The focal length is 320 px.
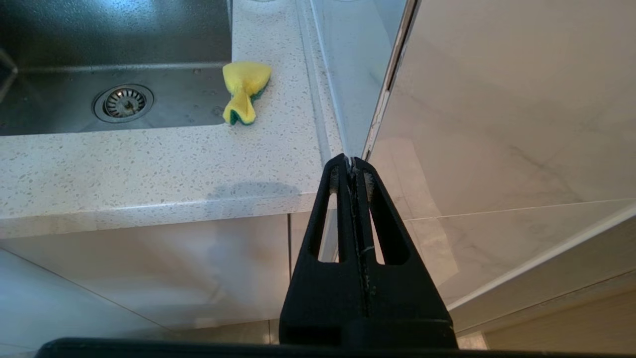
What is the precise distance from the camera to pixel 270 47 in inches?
16.81

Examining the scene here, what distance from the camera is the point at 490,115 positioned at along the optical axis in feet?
0.631

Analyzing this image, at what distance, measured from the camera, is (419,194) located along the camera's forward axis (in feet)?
0.884

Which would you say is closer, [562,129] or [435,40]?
[435,40]

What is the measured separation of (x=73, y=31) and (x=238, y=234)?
57.4 centimetres

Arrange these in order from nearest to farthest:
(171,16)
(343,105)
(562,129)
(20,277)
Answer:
(562,129) → (343,105) → (20,277) → (171,16)

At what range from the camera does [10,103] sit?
0.613m

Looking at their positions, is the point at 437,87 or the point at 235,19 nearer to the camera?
the point at 437,87

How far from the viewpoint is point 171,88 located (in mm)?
667

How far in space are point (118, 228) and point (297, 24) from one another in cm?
35.3

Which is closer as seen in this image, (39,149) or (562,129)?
(562,129)

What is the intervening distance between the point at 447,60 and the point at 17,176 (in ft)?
1.242

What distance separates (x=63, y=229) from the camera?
0.294 m

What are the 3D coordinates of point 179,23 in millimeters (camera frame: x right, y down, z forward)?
(-280, -312, 631)

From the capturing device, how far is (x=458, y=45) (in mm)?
149

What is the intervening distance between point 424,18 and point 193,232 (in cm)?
31.0

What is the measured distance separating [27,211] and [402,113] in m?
0.328

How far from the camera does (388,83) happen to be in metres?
0.167

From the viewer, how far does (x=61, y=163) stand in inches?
12.12

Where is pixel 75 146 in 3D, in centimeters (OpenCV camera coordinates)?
(-24.7, -3.3, 31.9)

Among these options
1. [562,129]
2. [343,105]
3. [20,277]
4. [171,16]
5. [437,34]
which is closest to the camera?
[437,34]

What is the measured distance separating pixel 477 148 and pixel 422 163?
0.124ft

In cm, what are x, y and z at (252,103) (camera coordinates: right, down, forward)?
(-7.8, -8.8, 36.8)
